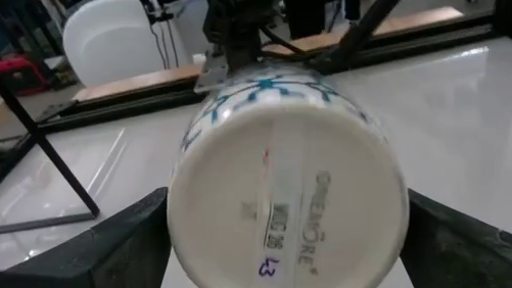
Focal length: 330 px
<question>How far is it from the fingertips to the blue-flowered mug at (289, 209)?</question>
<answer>0.029 m.</answer>
